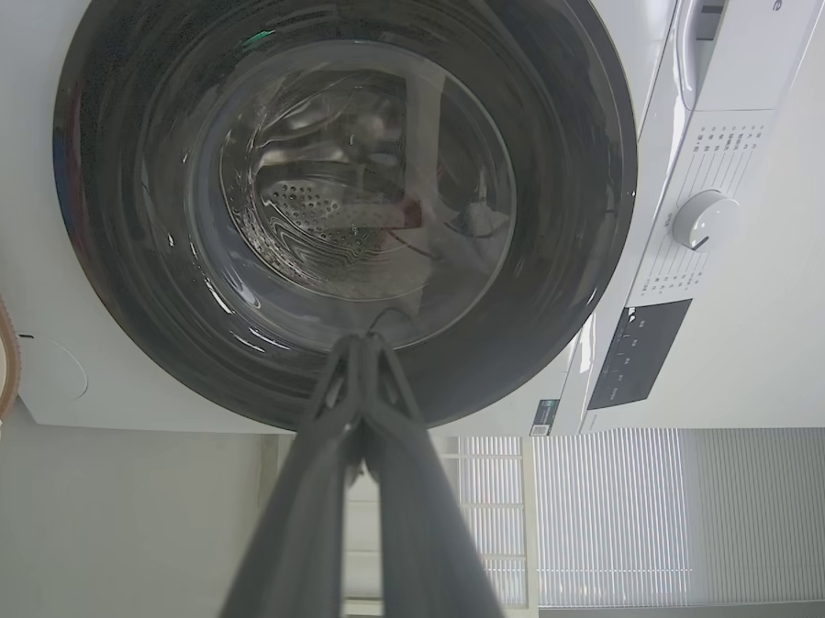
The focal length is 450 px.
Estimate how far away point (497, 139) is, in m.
0.390
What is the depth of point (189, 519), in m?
1.102
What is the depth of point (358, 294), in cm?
51.4
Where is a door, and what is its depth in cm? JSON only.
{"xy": [576, 229], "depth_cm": 38.9}
